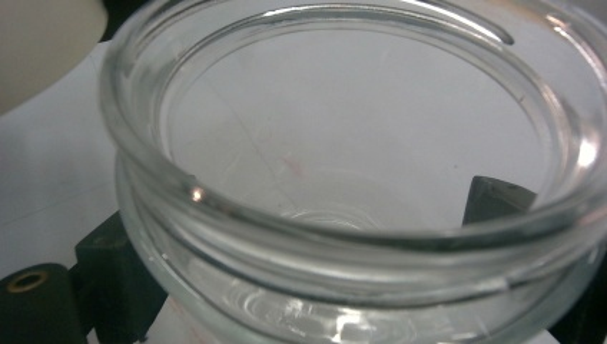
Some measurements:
Operator: I'm trying to figure out if pixel <95, 111> or pixel <80, 222> is closer to the camera. Which?
Robot: Pixel <80, 222>.
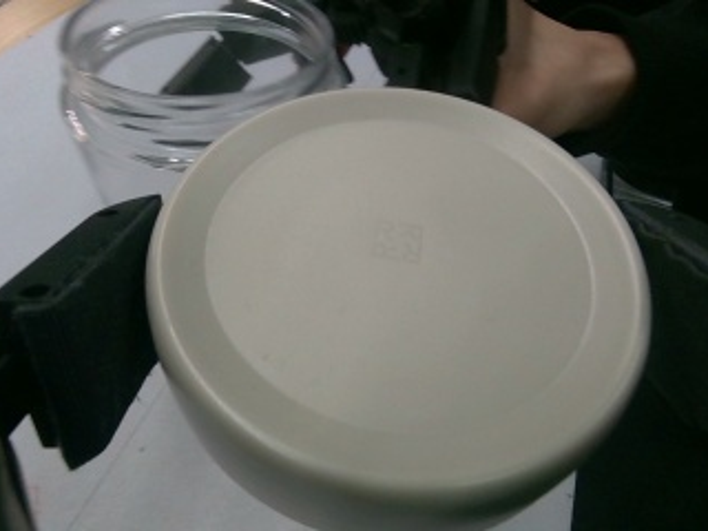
Operator: I'm trying to figure out if pixel <651, 136> or pixel <372, 299> is closer to the camera. Which?
Robot: Pixel <372, 299>.
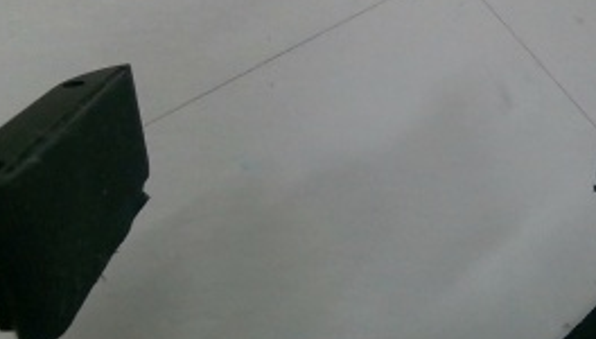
Operator: I'm trying to figure out if pixel <258, 25> or pixel <238, 328> is closer to the camera. Which?
Robot: Pixel <238, 328>.
